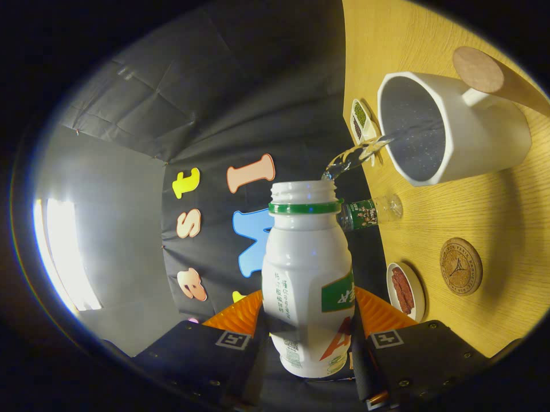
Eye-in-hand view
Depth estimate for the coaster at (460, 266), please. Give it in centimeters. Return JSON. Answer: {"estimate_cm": 14.0}
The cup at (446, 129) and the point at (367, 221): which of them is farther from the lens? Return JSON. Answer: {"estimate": "point at (367, 221)"}
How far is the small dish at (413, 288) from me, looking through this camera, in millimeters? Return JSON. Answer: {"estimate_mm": 253}
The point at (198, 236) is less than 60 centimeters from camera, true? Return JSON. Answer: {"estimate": false}
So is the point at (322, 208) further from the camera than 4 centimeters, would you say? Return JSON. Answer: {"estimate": true}
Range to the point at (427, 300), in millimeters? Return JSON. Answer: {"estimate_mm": 231}
